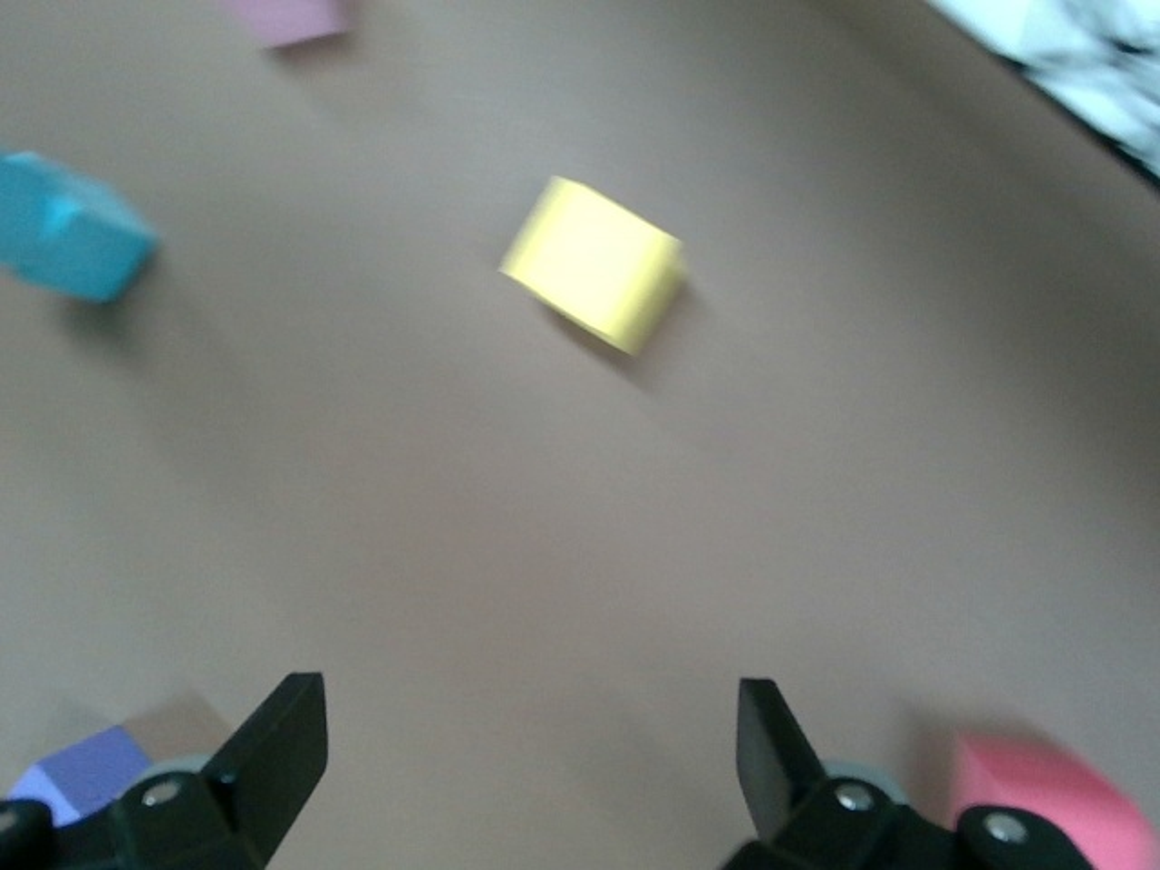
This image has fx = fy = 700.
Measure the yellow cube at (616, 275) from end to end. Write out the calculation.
Real size: about 10.4 cm
Opposite edges: (527, 222), (668, 307)
Apparent size = sqrt((668 - 527)^2 + (307 - 222)^2) = 165 px
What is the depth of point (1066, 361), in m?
0.376
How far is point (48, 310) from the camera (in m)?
0.508
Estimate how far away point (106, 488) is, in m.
0.493
